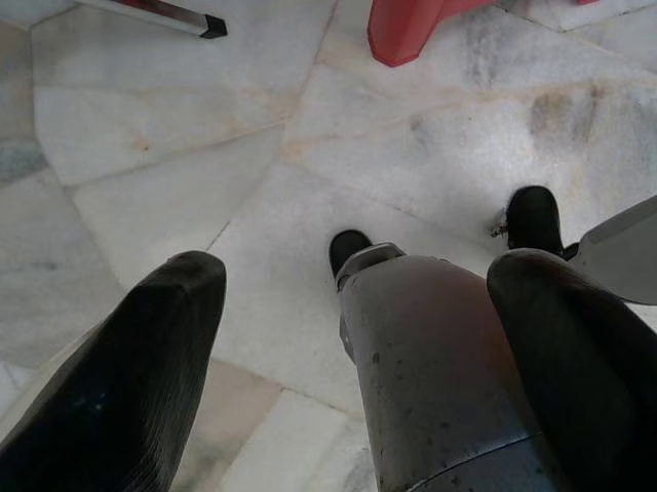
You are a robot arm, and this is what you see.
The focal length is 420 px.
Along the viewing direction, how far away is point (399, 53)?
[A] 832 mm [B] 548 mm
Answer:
B
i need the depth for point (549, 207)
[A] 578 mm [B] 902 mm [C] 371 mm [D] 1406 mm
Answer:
A
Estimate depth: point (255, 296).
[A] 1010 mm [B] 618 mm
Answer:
B
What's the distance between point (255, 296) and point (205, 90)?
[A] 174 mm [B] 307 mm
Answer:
B
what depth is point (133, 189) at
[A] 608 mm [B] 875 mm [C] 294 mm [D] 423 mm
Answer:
A
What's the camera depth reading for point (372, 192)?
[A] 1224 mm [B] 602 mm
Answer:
B
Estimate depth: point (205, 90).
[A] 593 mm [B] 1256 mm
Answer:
A
